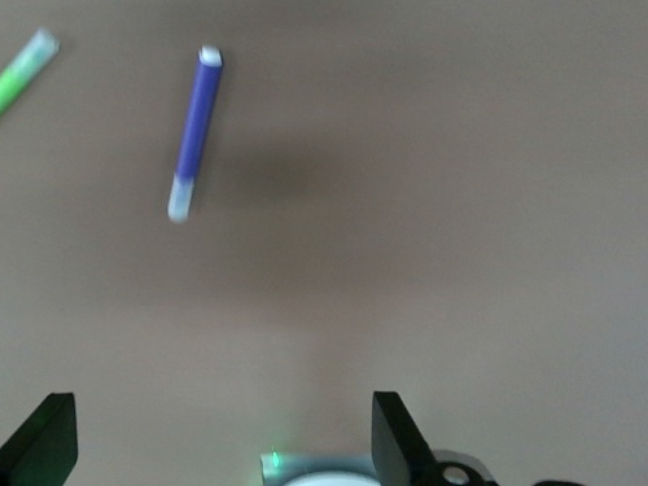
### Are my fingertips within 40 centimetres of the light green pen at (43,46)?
yes

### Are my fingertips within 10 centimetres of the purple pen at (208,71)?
no

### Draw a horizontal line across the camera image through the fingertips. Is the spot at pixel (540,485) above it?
no

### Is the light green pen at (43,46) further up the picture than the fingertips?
yes

